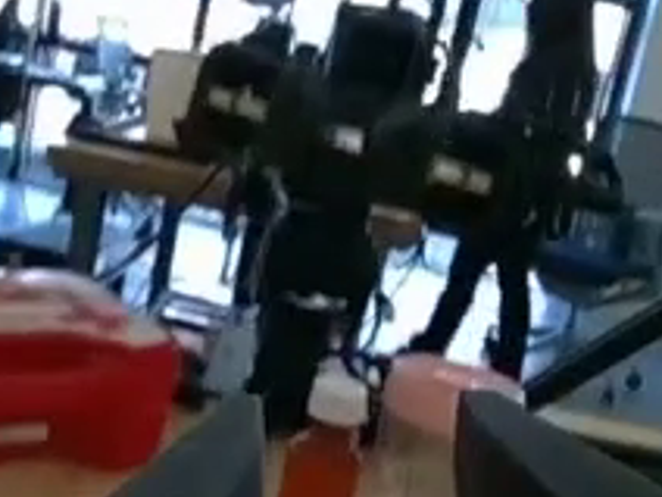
(1) Estimate the camera's range to the spot at column 282, row 379.
Solution: 0.76 m
(2) Can you tell if the spot at column 113, row 151 is closer to the camera than the spot at column 644, row 48?
Solution: yes
(3) Check whether the spot at column 179, row 104 lies at a greater depth than the spot at column 366, row 276.
Solution: yes
(4) Give me the depth of the spot at column 173, row 29.
Solution: 4.67 m
(5) Please determine how far apart the spot at column 366, row 276 and the spot at column 113, row 151 are.
Solution: 1.47 m
(6) Along the viewing direction, how far away is the spot at column 39, row 17?
Solution: 4.66 m
(7) Calculate the distance from the spot at column 179, row 104 to the spot at column 644, row 48.
Solution: 2.72 m
